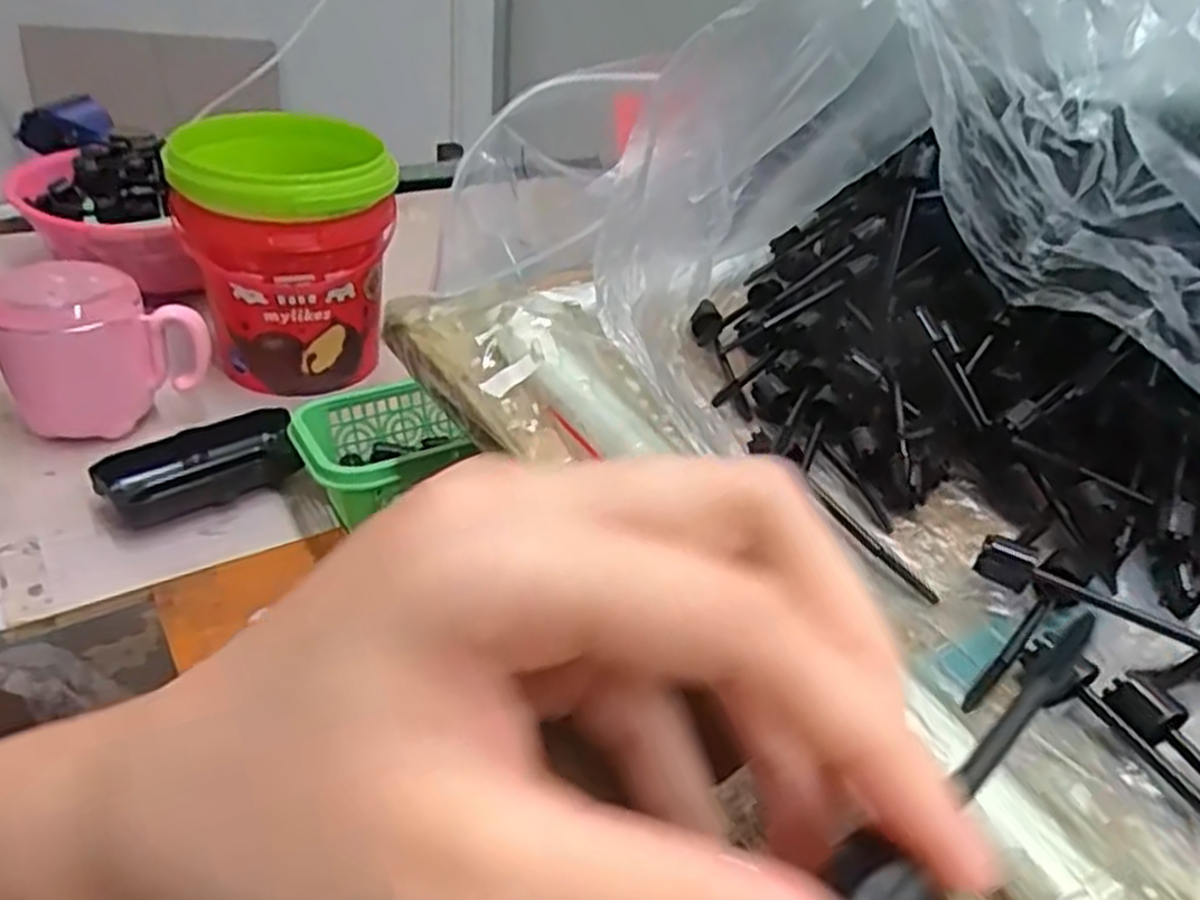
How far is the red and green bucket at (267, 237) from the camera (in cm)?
56.4
